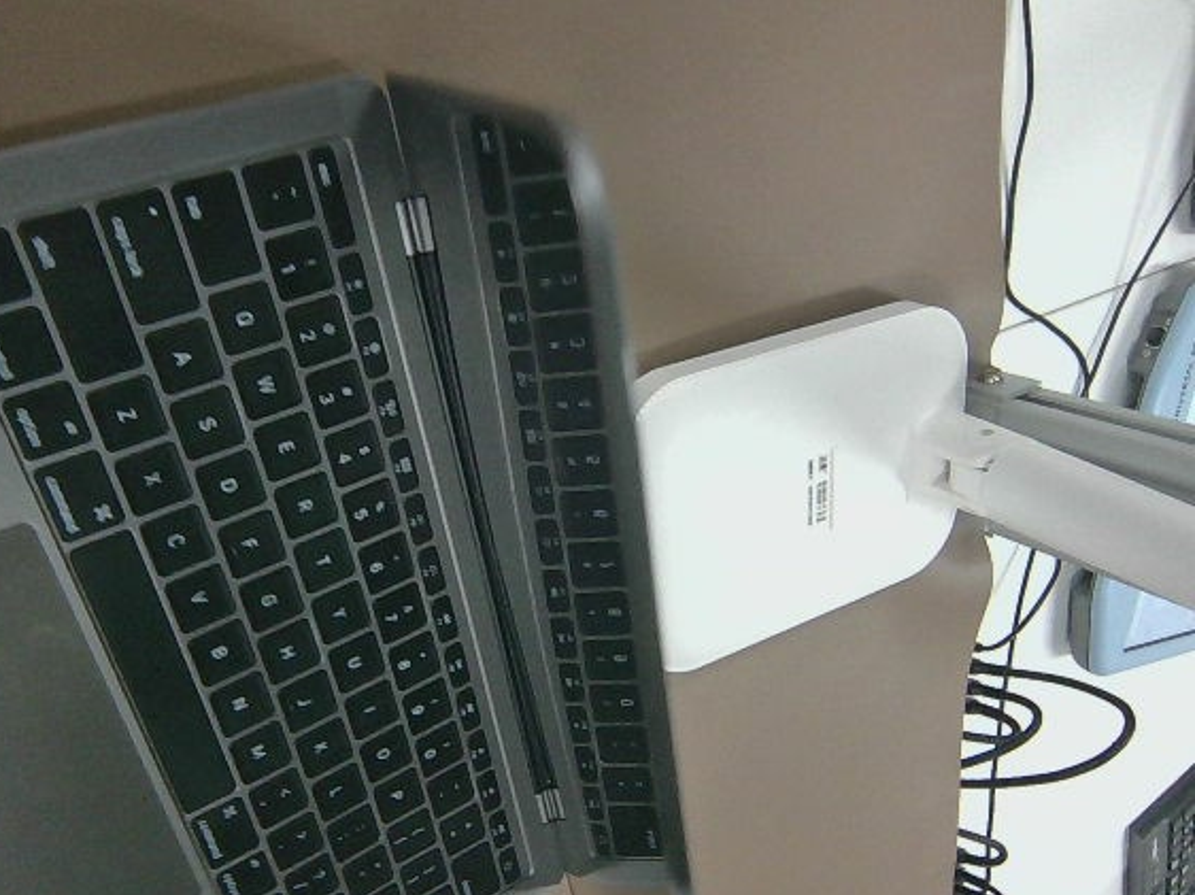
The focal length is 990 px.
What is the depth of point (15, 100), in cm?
23.2
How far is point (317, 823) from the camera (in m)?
0.329
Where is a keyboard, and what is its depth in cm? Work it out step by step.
Position in the image: (181, 341)
Edges: (96, 623), (430, 521)
Apparent size = sqrt((430 - 96)^2 + (623 - 521)^2) = 349 px
Real size ≈ 10.1 cm
Distance = focal length * real size / apparent size = 990 * 10.1 / 349 = 28.7 cm
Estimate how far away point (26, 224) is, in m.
0.236
